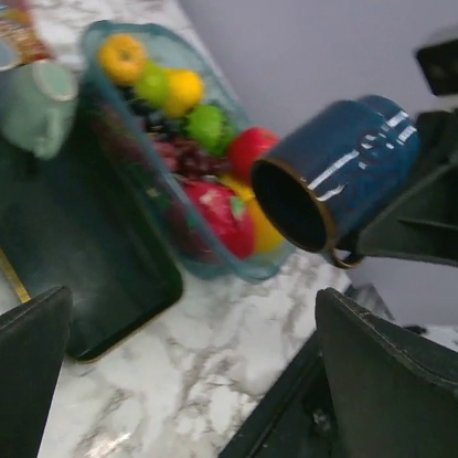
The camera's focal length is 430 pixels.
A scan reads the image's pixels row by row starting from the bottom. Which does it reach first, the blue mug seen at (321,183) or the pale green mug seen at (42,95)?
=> the blue mug
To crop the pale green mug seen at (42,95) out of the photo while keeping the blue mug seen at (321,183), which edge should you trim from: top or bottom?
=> top
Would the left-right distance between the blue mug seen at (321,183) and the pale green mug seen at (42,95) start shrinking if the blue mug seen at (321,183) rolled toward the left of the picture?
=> yes
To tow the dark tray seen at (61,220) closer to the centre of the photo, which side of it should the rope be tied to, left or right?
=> right
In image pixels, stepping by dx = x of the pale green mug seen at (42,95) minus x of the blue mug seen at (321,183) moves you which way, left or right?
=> left
